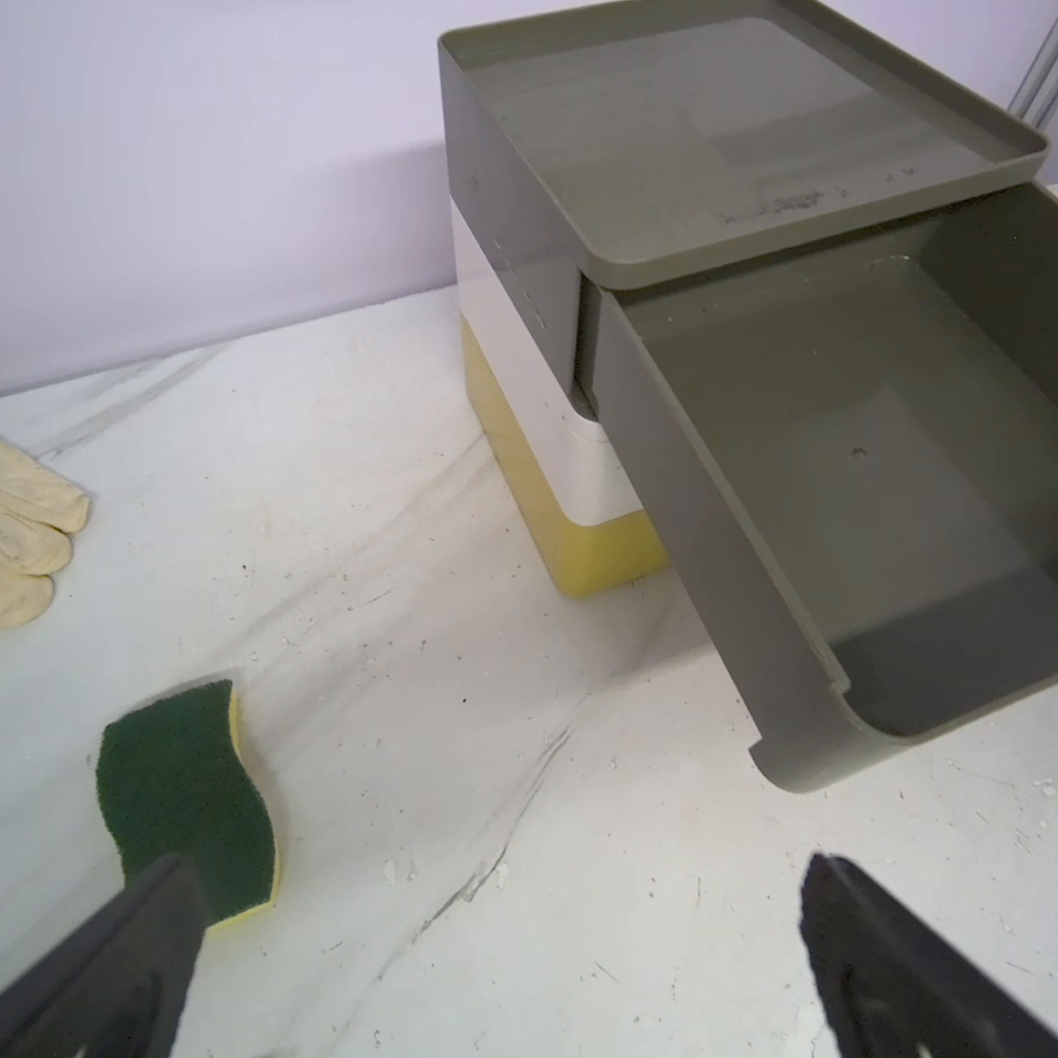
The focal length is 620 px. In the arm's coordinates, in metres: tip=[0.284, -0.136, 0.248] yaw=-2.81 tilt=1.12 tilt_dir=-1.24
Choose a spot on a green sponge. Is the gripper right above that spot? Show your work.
Green sponge: at (178, 796)
Going straight down, the gripper lands at: (518, 990)
Gap right in the image ≈ -0.167 m
Gap up in the image ≈ 0.074 m
Image right, in the arm's axes = (cos(yaw), sin(yaw)) = (cos(-2.81), sin(-2.81)) = (-0.946, -0.326)
Image up, in the arm's axes = (-sin(yaw), cos(yaw)) = (0.326, -0.946)
Move = gap right * image right + gap up * image up = -0.167 * (-0.946, -0.326) + 0.074 * (0.326, -0.946) = (0.182, -0.016) m
New position = tip + move = (0.284, -0.136) + (0.182, -0.016) = (0.466, -0.152) m
Length of the move = sqrt(0.182^2 + (-0.016)^2) = 0.183 m
Lined up (within 0.02 m)? 0.183 >= 0.02, so no
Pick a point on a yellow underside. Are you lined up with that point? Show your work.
Yellow underside: at (606, 556)
Going straight down, the gripper lands at: (518, 990)
Gap right in the image ≈ 0.053 m
Gap up in the image ≈ 0.188 m
Image right, in the arm's axes = (cos(yaw), sin(yaw)) = (cos(-2.81), sin(-2.81)) = (-0.946, -0.326)
Image up, in the arm's axes = (-sin(yaw), cos(yaw)) = (0.326, -0.946)
Move = gap right * image right + gap up * image up = 0.053 * (-0.946, -0.326) + 0.188 * (0.326, -0.946) = (0.011, -0.195) m
New position = tip + move = (0.284, -0.136) + (0.011, -0.195) = (0.295, -0.331) m
Length of the move = sqrt(0.011^2 + (-0.195)^2) = 0.195 m
Lined up (within 0.02 m)? 0.195 >= 0.02, so no
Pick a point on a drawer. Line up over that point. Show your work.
Drawer: at (966, 468)
Going straight down, the gripper lands at: (518, 990)
Gap right in the image ≈ 0.184 m
Gap up in the image ≈ 0.153 m
Image right, in the arm's axes = (cos(yaw), sin(yaw)) = (cos(-2.81), sin(-2.81)) = (-0.946, -0.326)
Image up, in the arm's axes = (-sin(yaw), cos(yaw)) = (0.326, -0.946)
Move = gap right * image right + gap up * image up = 0.184 * (-0.946, -0.326) + 0.153 * (0.326, -0.946) = (-0.124, -0.205) m
New position = tip + move = (0.284, -0.136) + (-0.124, -0.205) = (0.160, -0.341) m
Length of the move = sqrt((-0.124)^2 + (-0.205)^2) = 0.240 m
Already lined up (within 0.02 m)? 0.240 >= 0.02, so no
